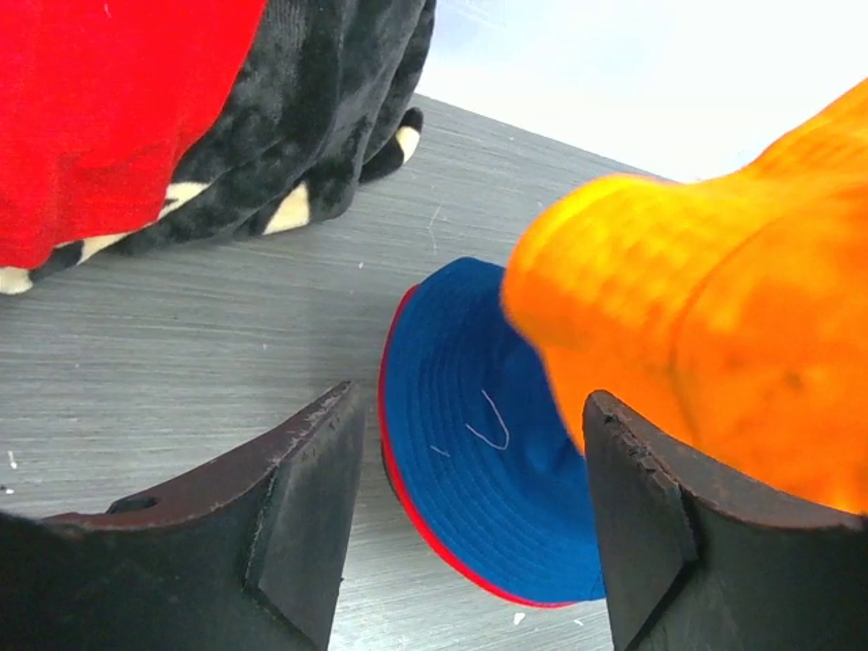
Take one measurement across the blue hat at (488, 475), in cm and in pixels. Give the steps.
Real span ≈ 21.4 cm
Opposite edges: (411, 289), (544, 607)
Span in the image = √((544 - 411)² + (607 - 289)²) = 345 px
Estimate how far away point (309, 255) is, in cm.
48.1
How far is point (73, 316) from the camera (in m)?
0.372
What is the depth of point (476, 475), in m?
0.332
